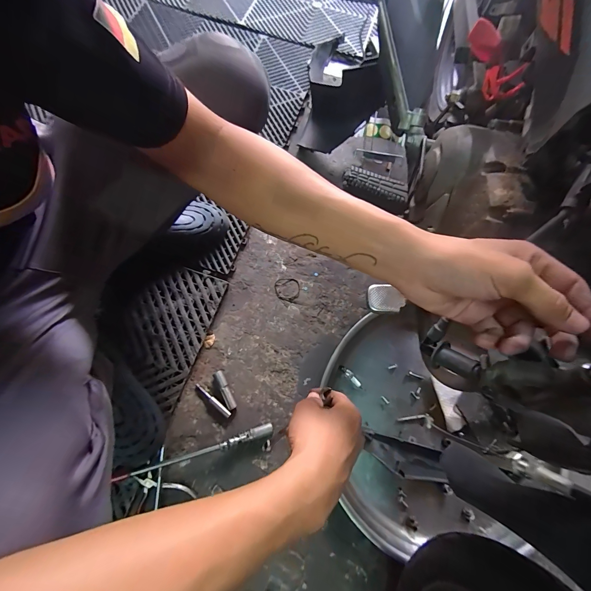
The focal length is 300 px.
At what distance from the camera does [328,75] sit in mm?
938

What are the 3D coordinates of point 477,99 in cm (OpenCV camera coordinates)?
(25.8, -27.9, 42.3)

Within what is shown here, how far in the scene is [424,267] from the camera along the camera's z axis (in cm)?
23.9

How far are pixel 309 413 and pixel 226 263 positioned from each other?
0.457 m

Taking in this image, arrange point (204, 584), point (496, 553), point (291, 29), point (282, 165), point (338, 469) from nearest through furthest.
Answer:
point (204, 584), point (338, 469), point (282, 165), point (496, 553), point (291, 29)

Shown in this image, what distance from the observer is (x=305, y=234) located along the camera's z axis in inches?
11.48

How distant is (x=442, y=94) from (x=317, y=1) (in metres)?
0.619

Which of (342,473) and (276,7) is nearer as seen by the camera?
(342,473)

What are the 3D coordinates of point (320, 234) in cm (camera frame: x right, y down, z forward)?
(2.4, -5.8, 28.3)

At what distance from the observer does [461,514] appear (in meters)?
0.553

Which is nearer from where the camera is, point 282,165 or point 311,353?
point 282,165

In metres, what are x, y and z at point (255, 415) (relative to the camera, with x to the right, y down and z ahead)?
(-0.081, 0.240, 0.596)

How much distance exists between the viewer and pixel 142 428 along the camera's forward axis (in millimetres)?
508

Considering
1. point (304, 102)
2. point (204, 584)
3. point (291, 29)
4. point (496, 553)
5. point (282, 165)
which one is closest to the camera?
point (204, 584)

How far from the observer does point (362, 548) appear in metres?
0.539

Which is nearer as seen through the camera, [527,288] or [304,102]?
[527,288]

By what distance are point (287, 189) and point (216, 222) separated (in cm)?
41.5

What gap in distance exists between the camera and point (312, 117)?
794mm

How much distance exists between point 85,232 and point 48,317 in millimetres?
119

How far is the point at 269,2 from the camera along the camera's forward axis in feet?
3.395

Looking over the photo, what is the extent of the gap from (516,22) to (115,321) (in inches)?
31.19

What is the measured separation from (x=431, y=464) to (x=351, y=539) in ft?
0.662

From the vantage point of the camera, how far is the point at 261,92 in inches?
13.29
